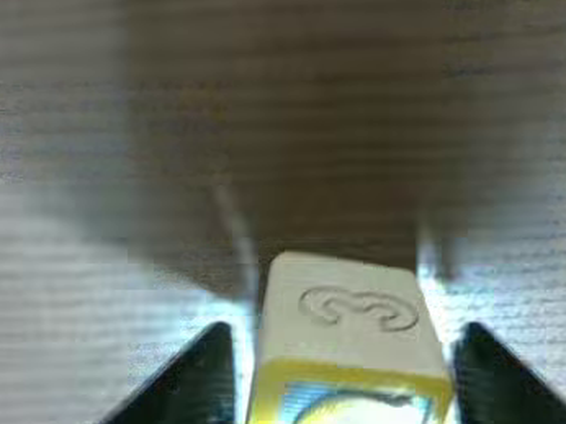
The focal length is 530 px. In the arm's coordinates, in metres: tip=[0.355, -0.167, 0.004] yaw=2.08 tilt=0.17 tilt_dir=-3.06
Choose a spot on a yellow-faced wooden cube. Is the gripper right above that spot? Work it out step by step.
Yellow-faced wooden cube: at (345, 346)
Where the gripper would land: (335, 354)
Offset right in the image ≈ 0.001 m
Offset up in the image ≈ 0.010 m
Image right, in the arm's axes = (cos(yaw), sin(yaw)) = (cos(2.08), sin(2.08)) = (-0.487, 0.873)
Image up, in the arm's axes = (-sin(yaw), cos(yaw)) = (-0.873, -0.487)
Move = offset right · image right + offset up · image up = 0.001 · (-0.487, 0.873) + 0.010 · (-0.873, -0.487) = (-0.009, -0.004) m
New position = tip + move = (0.355, -0.167) + (-0.009, -0.004) = (0.346, -0.171) m
Length of the move = √((-0.009)² + (-0.004)²) = 0.010 m
Lined up (within 0.02 m)? 0.010 < 0.02, so yes
